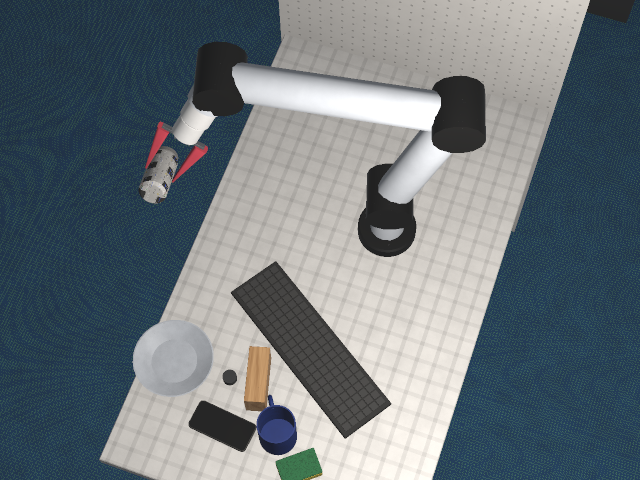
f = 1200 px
How far does the camera sit from the sponge at 299,466 in m? Round it. Just the number.

2.6

How far would I have to move to get from the keyboard at 311,349 to point 193,355 in a straight line in m? Round it. Just the number.

0.3

Tell me the distance between the camera and the jar at 159,175. I need it in m. Round it. Just the number.

2.6

Work out how far point 193,355 is from the camera's viewpoint. I need it in m. Round it. Just the number.

2.7

Determine whether the block at 257,378 is located at a distance greater than 2 meters from the camera.

yep

Report the depth value at point 199,422. I need it in m. Round it. Just the number.

2.6

Depth estimate for the keyboard at 311,349, please. I need it in m. Round it. Just the number.

2.7

Report the depth value at point 264,387. I need it in m. Round it. Just the number.

2.6

